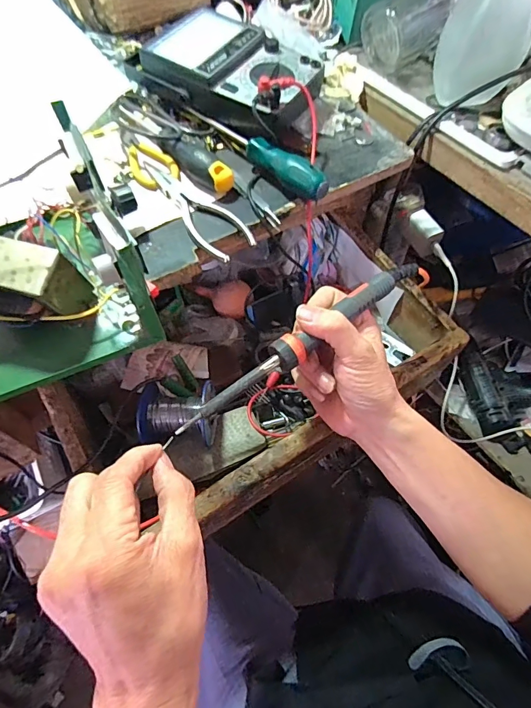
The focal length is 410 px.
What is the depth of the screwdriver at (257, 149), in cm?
41.2
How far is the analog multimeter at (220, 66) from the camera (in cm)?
44.3
